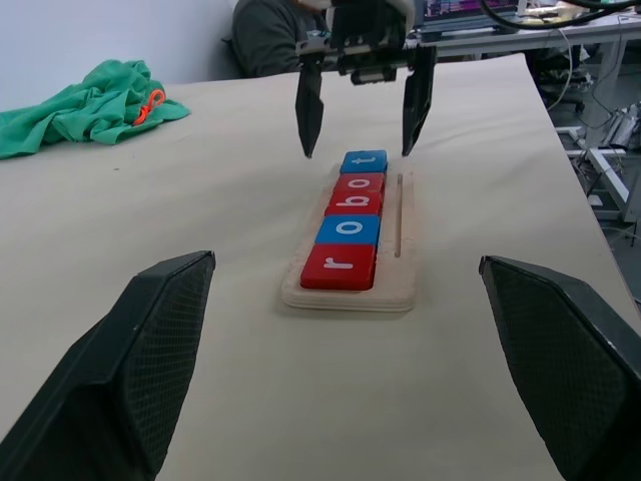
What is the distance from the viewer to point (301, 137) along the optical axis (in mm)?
301

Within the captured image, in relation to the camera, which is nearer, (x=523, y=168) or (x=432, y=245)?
(x=432, y=245)

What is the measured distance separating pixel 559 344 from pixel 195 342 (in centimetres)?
7.3

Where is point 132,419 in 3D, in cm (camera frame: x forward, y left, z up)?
(6.0, 2.9, -2.7)

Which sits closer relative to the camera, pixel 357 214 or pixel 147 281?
pixel 147 281

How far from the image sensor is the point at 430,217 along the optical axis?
236 millimetres

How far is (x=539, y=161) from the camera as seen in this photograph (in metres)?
0.29

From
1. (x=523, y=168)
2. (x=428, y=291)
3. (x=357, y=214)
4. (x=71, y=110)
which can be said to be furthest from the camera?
(x=71, y=110)

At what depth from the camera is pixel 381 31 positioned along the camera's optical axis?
0.26 metres

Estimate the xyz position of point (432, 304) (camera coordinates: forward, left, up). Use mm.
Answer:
(174, -49, -26)

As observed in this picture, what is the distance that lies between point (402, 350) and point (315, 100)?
0.672 feet

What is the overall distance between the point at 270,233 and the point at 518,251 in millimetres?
138

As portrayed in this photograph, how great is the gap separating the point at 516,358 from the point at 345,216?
149mm

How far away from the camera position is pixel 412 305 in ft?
0.56

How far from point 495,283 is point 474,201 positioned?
0.539ft

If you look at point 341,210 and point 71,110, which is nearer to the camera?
point 341,210

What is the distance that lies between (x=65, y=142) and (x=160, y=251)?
36.7cm

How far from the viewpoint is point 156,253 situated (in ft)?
0.78

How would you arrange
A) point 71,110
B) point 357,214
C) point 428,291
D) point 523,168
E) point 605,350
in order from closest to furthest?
point 605,350 → point 428,291 → point 357,214 → point 523,168 → point 71,110

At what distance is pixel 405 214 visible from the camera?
0.23m

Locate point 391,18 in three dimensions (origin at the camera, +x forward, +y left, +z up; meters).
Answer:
(0.259, -0.047, 0.151)

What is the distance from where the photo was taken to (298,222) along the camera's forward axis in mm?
248

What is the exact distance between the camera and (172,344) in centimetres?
7.3
